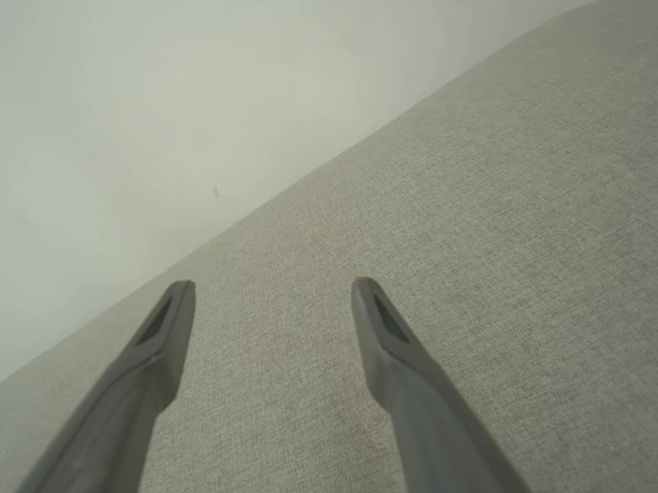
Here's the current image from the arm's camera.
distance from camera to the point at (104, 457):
6 centimeters
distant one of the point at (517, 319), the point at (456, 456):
the point at (517, 319)
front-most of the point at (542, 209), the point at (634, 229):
the point at (634, 229)
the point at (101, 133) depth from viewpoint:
56 centimeters
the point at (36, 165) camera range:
56 centimeters
